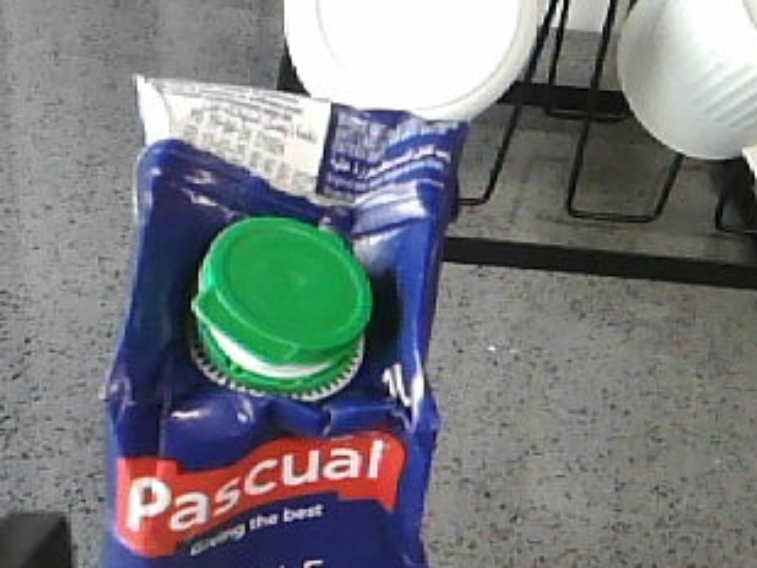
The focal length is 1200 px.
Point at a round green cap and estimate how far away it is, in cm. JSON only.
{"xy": [285, 297], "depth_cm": 20.6}
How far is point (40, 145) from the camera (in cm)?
52.5
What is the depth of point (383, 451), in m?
0.22
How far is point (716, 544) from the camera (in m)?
0.42
